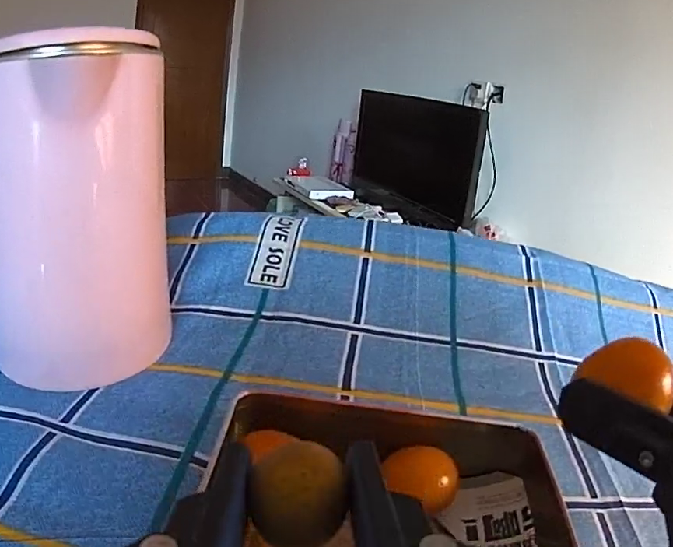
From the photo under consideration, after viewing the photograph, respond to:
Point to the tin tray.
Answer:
(554, 475)

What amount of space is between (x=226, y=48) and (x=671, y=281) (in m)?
4.074

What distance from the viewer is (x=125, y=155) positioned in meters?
0.243

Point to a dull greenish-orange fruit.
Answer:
[299,494]

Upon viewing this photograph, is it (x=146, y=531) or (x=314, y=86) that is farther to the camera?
(x=314, y=86)

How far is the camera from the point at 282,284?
1.285 feet

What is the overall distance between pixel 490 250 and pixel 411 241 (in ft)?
0.256

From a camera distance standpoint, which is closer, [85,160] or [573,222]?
[85,160]

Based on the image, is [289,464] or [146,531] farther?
[146,531]

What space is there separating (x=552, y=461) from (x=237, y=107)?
14.385 feet

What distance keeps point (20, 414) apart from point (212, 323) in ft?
0.535

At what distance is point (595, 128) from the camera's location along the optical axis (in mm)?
1319

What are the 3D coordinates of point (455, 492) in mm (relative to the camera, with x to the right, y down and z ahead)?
(58, 100, 201)

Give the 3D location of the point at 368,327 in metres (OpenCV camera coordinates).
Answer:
(0.025, 0.042, 0.369)

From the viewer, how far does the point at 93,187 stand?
23.3 cm

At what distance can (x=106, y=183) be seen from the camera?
0.238 metres

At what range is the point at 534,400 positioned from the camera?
31.7 centimetres

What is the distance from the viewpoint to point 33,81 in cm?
19.2

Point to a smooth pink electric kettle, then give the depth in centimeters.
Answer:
(71, 210), 22.9 centimeters

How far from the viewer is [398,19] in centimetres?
209.4
